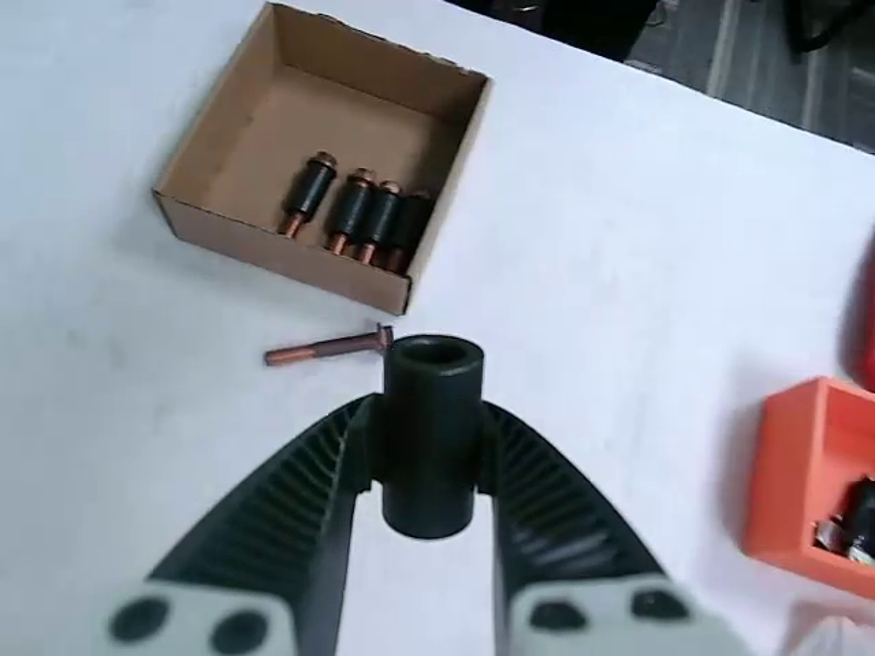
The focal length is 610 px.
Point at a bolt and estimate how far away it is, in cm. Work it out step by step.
Position in the image: (328, 347)
Edge pixels: (265, 353), (392, 337)
Size in pixels = sqrt((392 - 265)**2 + (353 - 337)**2) = 128 px
Real size ~ 7.3 cm
Distance from the camera = focal length * real size / size in pixels = 610 * 7.3 / 128 = 34.8 cm
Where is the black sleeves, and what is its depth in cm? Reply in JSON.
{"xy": [357, 215], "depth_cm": 38.1}
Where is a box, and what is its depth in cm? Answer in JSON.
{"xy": [274, 253], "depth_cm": 35.5}
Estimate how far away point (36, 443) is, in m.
0.325
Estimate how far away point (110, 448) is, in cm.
33.0
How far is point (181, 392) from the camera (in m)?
0.346
